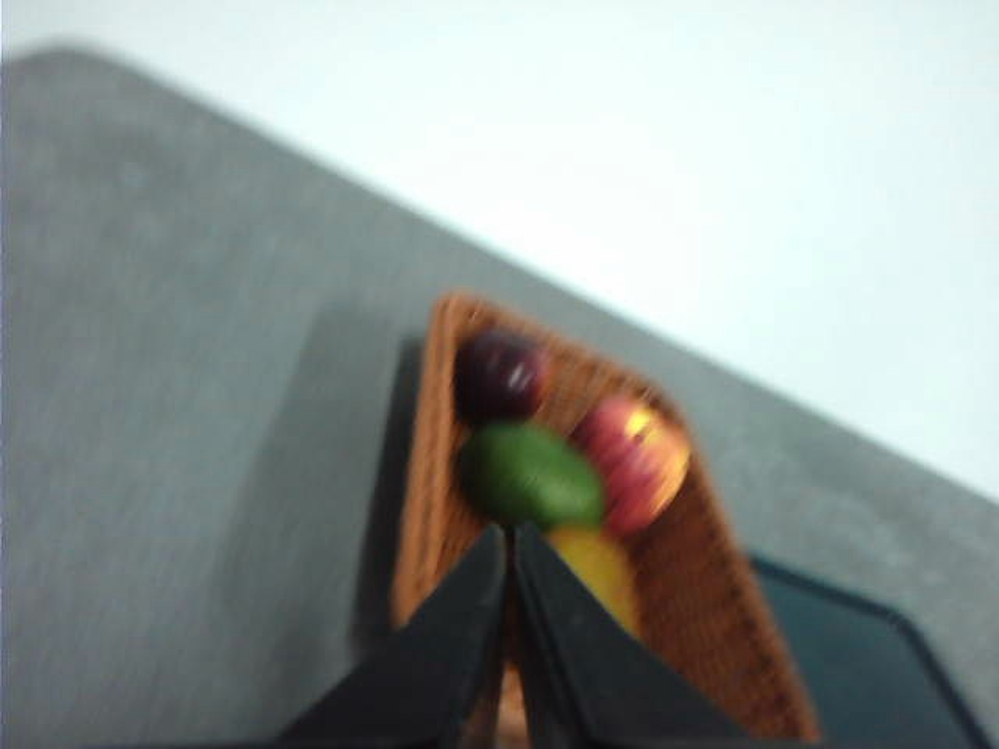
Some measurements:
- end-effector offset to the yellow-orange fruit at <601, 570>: Right 4.0 centimeters, then down 12.4 centimeters, then forward 16.4 centimeters
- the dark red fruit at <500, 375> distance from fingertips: 30.0 centimeters
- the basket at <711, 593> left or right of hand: Right
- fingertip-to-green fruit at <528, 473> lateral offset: Right 0.8 centimeters
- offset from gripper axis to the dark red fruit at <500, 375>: Left 0.8 centimeters, then down 7.6 centimeters
